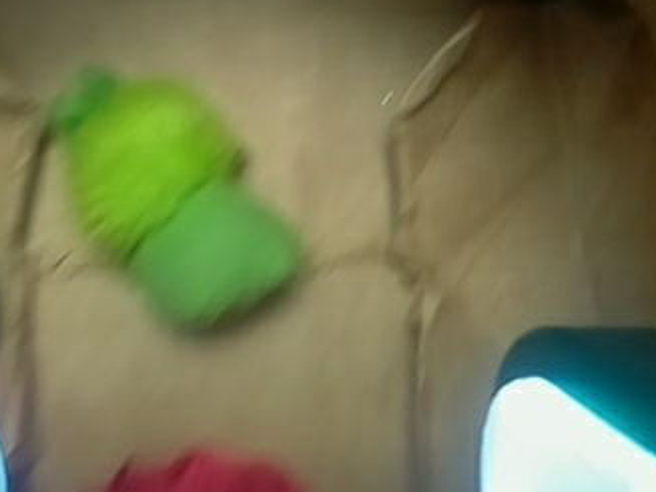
camera-to-point at (416, 153) distance: 18.4 cm
the point at (237, 85) camera range: 18.3 cm
the point at (428, 163) camera depth: 18.5 cm
true distance the point at (428, 163) to the point at (332, 199): 2.8 cm
depth at the point at (332, 199): 18.6 cm
the point at (410, 195) range from camera: 18.5 cm
the point at (636, 296) depth value: 19.0 cm
sensor-to-point at (27, 354) distance: 16.6 cm
